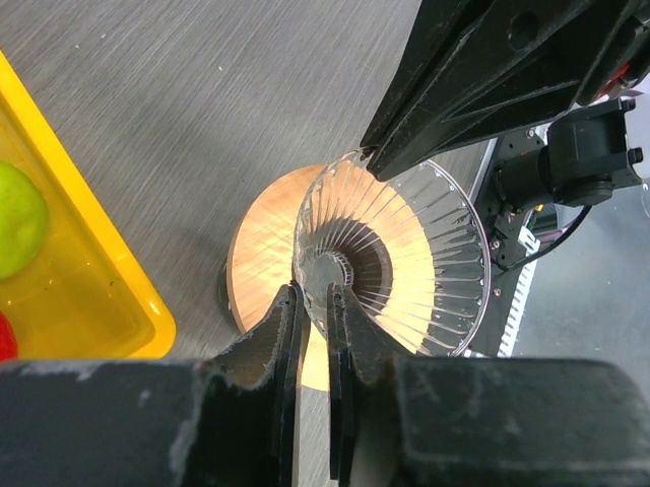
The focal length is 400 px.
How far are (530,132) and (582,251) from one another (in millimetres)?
180

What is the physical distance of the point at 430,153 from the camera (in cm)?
16.1

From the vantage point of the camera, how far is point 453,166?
1.500ft

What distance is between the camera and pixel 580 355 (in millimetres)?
503

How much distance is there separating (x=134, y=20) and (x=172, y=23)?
0.096 ft

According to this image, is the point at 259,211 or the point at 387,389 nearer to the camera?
the point at 387,389

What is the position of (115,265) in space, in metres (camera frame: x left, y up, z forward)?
(0.124, -0.012, 0.234)

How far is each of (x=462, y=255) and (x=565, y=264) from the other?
1.352ft

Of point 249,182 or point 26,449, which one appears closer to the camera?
point 26,449

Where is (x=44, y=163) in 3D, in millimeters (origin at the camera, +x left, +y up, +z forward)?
(169, 49, 237)

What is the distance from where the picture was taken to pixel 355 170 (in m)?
0.184

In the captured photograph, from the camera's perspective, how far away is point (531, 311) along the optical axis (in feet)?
1.563

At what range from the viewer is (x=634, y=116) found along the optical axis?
0.337m

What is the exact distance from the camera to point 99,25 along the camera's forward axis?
309 millimetres

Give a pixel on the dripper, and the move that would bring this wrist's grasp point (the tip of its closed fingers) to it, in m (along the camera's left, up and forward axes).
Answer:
(406, 254), offset (-0.046, 0.014, 0.061)

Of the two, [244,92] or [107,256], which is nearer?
[107,256]

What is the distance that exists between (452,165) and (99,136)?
354 mm

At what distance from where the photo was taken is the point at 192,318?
307 mm
